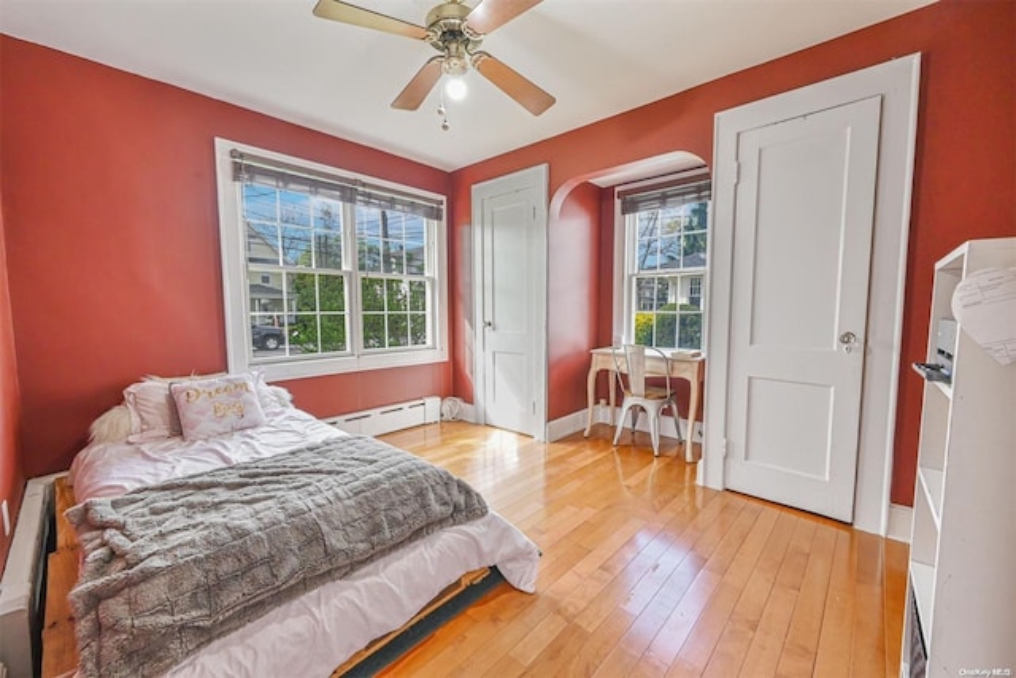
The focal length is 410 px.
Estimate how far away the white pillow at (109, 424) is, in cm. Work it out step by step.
Opposite edges: (89, 427), (131, 427)
Actual size ≈ 22.4 cm
Size in pixels = 131 − 89 = 42 px
Depth = focal length × actual size ÷ size in pixels = 410 × 22.4 ÷ 42 = 218.7 cm
